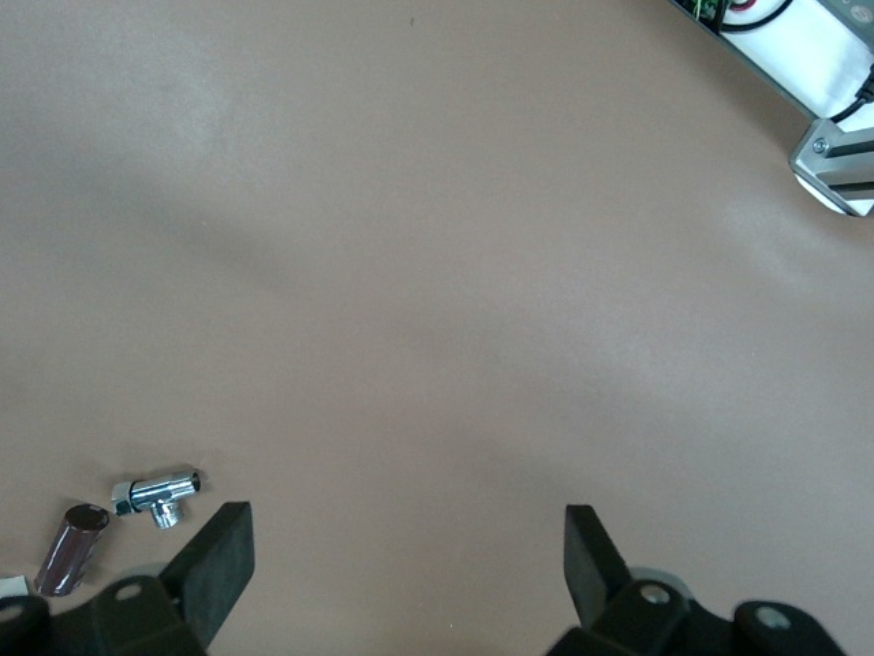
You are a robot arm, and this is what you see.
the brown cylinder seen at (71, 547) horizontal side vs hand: left
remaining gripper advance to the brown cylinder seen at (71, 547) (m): 0.209
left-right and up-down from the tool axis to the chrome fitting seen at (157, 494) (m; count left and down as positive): 0.200, 0.076
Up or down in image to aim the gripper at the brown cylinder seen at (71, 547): down
